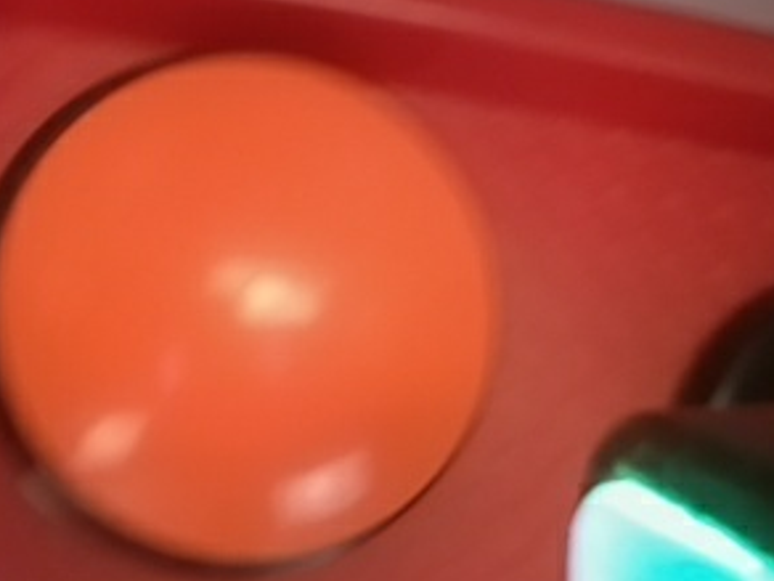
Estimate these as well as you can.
[request] What is the depth value of the orange button? In m, please. Format: JSON
[reply] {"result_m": 0.122}
[request] width of the orange button? In m, please. Format: JSON
[reply] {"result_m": 0.072}
